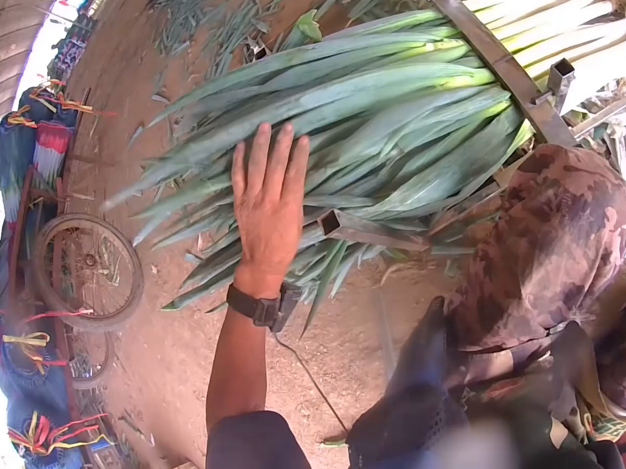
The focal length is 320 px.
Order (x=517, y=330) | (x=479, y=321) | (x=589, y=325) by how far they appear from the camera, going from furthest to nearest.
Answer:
(x=589, y=325) > (x=479, y=321) > (x=517, y=330)

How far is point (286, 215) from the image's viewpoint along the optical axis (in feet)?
1.17

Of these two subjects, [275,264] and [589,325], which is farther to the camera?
[589,325]

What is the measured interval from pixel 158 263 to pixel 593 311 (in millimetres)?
1728

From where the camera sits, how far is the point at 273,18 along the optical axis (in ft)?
3.96

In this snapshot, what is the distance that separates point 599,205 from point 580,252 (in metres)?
0.05

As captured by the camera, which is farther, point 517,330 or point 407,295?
point 407,295

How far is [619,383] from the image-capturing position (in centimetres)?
23.5

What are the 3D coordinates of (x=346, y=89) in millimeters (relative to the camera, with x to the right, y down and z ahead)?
(32, -166, 344)

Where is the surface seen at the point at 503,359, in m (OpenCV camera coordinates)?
(0.238, 0.170, 0.343)

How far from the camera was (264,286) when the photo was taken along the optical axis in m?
0.38

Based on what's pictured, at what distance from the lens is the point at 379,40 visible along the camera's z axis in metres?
0.40

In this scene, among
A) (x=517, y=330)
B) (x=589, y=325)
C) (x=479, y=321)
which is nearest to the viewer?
(x=517, y=330)

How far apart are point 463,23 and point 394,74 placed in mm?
201

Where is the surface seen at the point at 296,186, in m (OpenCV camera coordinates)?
(-0.020, -0.052, 0.357)

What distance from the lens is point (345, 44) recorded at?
1.293 ft

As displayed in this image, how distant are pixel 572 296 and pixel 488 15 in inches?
18.44

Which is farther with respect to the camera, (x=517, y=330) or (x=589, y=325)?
(x=589, y=325)

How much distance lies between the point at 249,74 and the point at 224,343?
342 mm

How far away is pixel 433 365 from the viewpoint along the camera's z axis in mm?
300

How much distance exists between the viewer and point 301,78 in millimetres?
399

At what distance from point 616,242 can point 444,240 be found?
0.52m

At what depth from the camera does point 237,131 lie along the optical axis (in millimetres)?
359
